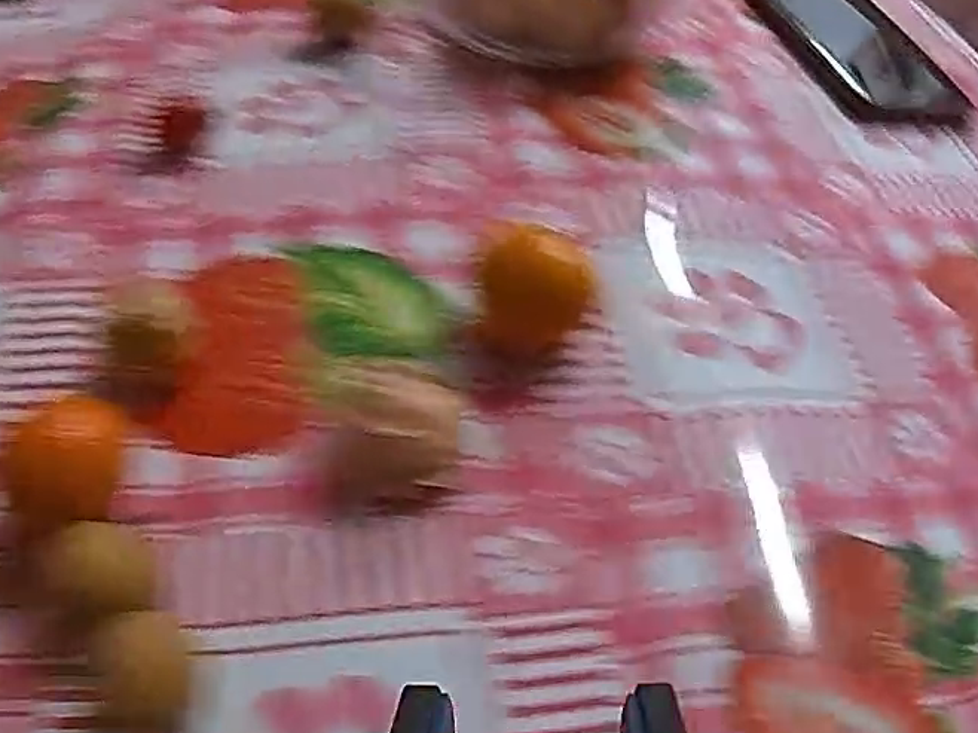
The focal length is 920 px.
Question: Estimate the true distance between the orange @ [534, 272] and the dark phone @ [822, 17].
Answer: Roughly 28.4 centimeters.

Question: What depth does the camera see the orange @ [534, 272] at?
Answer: Roughly 23.0 centimeters.

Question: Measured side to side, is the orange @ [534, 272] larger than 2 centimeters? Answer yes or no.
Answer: Yes.

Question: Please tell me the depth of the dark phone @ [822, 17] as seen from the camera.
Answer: Roughly 39.6 centimeters.

